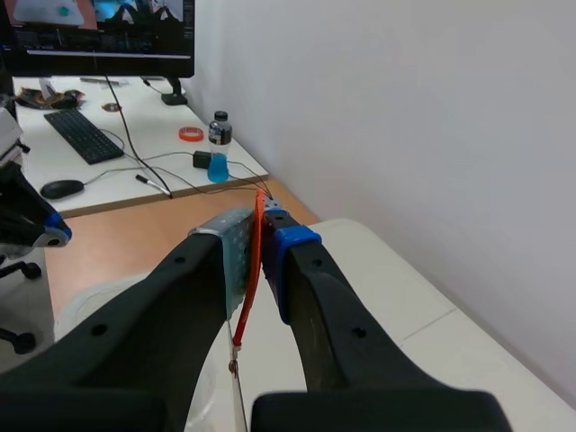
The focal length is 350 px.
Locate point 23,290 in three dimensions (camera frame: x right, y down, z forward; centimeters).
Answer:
(-115.2, 32.7, 148.5)

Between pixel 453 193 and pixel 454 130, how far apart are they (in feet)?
0.388

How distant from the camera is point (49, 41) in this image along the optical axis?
1.092 meters

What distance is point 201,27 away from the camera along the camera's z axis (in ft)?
4.547

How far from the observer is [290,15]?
3.071 feet

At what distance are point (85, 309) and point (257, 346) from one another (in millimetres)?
232

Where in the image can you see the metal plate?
[238,398]

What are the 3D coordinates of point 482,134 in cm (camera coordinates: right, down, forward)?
(32.8, -13.8, 60.5)

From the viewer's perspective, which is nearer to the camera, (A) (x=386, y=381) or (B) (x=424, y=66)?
(A) (x=386, y=381)

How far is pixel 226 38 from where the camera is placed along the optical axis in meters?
1.245

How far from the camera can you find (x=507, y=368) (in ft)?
1.657

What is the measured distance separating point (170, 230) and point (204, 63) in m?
0.838

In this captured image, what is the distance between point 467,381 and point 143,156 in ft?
3.566

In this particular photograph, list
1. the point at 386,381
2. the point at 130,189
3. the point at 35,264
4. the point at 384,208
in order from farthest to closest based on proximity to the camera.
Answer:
the point at 35,264, the point at 130,189, the point at 384,208, the point at 386,381

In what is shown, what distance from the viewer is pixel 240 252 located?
114 mm

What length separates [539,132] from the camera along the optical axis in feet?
1.754

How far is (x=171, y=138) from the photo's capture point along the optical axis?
128.9cm

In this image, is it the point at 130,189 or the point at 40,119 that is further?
the point at 40,119
